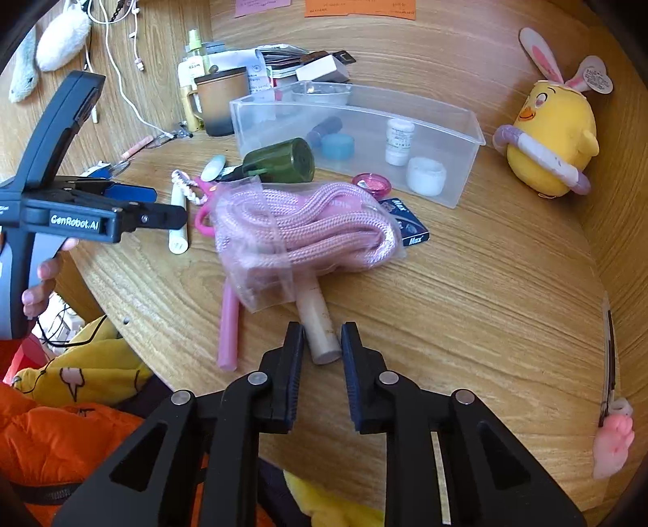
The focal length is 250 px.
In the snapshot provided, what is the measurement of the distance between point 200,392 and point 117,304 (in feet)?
0.345

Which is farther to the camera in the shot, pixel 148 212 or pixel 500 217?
pixel 500 217

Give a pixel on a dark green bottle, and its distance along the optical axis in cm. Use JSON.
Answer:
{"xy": [284, 162], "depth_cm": 18.4}

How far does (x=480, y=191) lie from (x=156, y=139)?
57.9 cm

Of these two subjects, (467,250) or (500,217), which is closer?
(467,250)

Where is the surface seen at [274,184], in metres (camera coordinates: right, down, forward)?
(-0.031, -0.060, 0.168)

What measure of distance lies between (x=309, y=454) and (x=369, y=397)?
51 mm

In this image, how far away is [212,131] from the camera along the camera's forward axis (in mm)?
348

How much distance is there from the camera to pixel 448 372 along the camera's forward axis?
0.113 meters

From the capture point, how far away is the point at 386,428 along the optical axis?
2.54 inches

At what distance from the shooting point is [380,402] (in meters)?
0.070

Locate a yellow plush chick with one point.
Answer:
(555, 142)

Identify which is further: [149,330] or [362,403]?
[149,330]

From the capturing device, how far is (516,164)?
0.237 metres

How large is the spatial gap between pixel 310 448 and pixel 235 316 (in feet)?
0.261

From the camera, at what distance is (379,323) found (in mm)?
136

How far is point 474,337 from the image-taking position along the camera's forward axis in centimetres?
12.5

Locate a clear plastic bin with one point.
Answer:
[466,142]

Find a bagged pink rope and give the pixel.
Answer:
(308,227)

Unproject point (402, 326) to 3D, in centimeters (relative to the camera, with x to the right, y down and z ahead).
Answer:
(4.7, 3.3, 13.3)

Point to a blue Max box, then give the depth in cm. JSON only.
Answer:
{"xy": [409, 223], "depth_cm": 18.0}

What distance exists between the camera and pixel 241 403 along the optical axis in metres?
0.063
